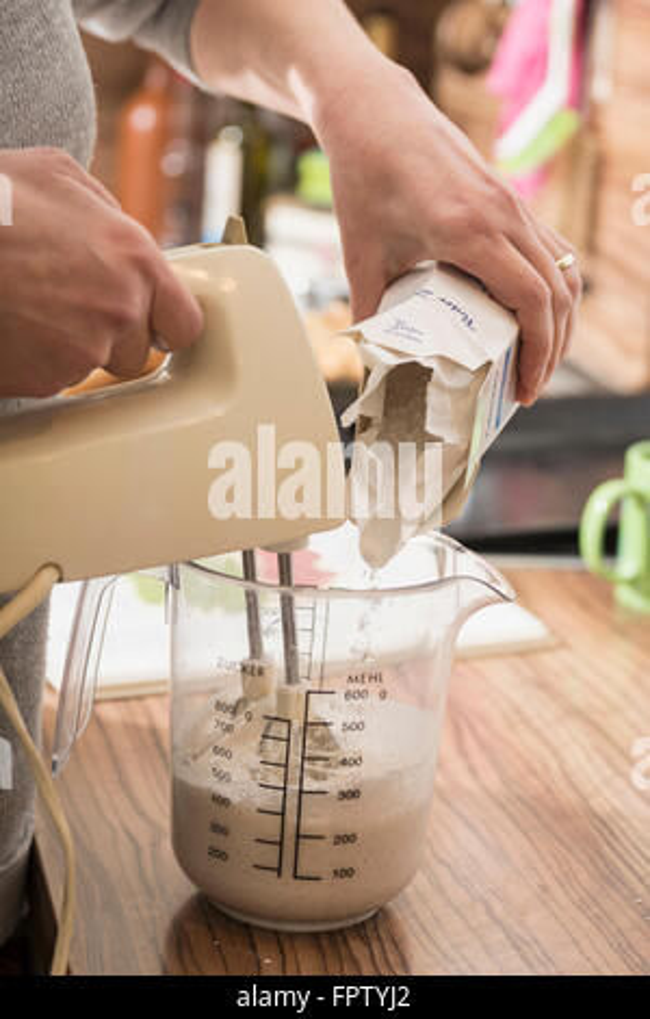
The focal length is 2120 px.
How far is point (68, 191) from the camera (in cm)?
77.5
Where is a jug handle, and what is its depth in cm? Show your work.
Position in the image: (85, 662)
Endpoints: (53, 772), (109, 577)
Apparent size = sqrt((109 - 53)^2 + (772 - 577)^2) = 203 px
Real size: about 8.7 cm
Depth = focal length * real size / apparent size = 2120 * 8.7 / 203 = 90.9 cm
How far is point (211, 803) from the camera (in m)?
0.893
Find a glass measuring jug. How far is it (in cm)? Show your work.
Position in the image: (319, 731)
Endpoints: (254, 922), (354, 532)
Apparent size = sqrt((354 - 254)^2 + (922 - 532)^2) = 403 px
Real size: about 16.9 cm
Depth = focal length * real size / apparent size = 2120 * 16.9 / 403 = 88.9 cm
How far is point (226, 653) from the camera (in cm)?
89.6
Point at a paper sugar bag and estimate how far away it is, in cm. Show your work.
Position in the image: (425, 404)
Endpoints: (384, 562), (460, 274)
Apparent size = sqrt((460 - 384)^2 + (562 - 274)^2) = 298 px
Real size: about 12.1 cm
Depth = focal length * real size / apparent size = 2120 * 12.1 / 298 = 86.1 cm
